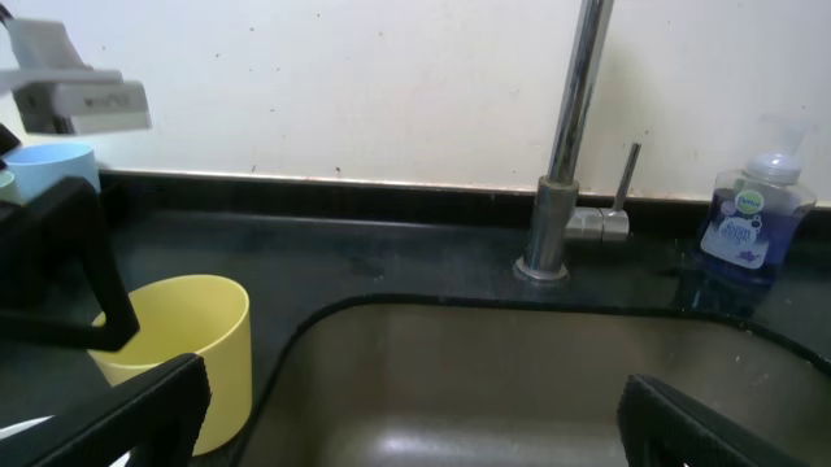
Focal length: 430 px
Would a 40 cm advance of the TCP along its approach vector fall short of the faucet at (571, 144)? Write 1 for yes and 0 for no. 0
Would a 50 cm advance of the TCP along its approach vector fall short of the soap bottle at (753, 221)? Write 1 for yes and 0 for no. 0
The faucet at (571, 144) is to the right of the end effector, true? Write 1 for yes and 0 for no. 1
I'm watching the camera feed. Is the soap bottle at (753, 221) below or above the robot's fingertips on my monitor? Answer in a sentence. In the photo, the soap bottle at (753, 221) is above the robot's fingertips.
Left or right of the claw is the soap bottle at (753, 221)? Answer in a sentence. From the hand's current position, the soap bottle at (753, 221) is to the right.
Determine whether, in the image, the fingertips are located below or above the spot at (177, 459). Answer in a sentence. The fingertips appear above the spot at (177, 459) in the image.
